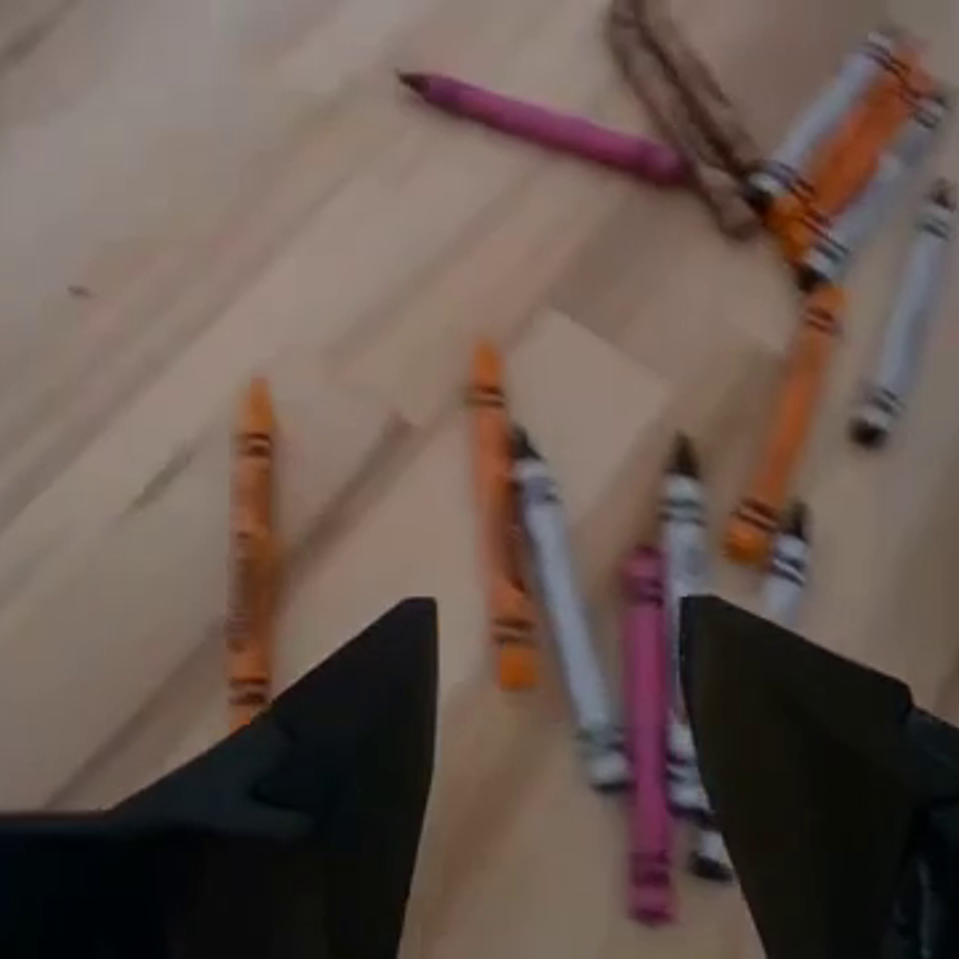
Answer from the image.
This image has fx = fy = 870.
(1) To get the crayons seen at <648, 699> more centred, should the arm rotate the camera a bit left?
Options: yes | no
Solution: no
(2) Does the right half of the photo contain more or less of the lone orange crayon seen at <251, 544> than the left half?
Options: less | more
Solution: less
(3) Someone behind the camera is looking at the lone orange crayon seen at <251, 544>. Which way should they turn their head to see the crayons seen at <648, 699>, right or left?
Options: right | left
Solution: right
